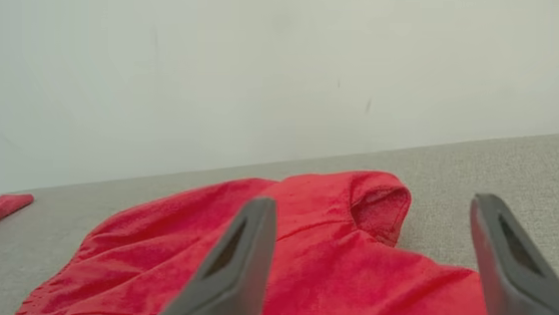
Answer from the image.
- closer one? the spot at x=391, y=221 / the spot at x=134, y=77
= spot at x=391, y=221
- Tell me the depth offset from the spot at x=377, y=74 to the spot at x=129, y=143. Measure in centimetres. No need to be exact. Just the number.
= 17
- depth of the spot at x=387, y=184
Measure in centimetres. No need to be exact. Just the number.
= 28
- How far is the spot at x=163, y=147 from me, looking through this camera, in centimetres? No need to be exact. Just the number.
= 79
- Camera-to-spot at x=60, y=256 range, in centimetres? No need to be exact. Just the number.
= 44
